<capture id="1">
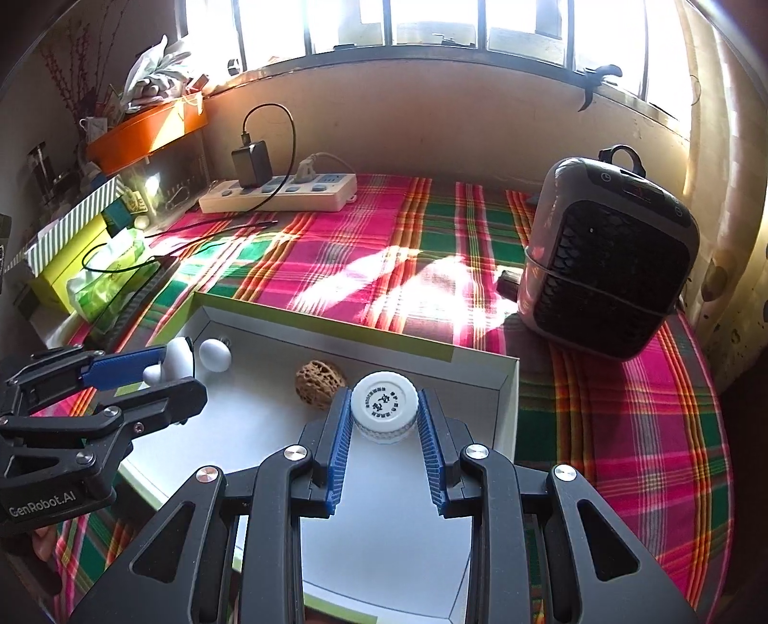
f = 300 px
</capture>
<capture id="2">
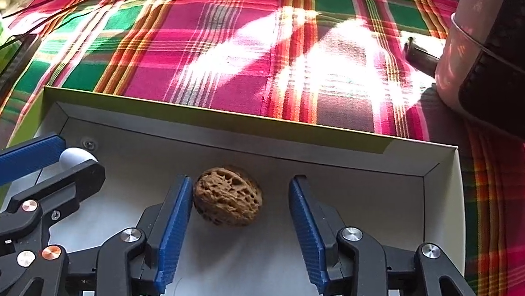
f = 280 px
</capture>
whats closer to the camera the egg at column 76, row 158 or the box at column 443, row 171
the box
